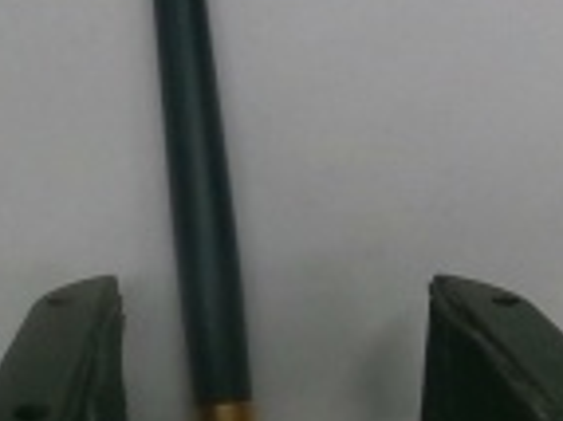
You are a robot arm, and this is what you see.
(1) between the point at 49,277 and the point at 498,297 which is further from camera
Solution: the point at 49,277
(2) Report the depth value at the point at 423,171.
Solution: 124 millimetres
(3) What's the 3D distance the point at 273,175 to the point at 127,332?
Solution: 29 millimetres
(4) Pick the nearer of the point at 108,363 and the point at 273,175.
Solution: the point at 108,363
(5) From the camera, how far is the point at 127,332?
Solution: 112 millimetres
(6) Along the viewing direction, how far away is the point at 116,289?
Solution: 104 millimetres
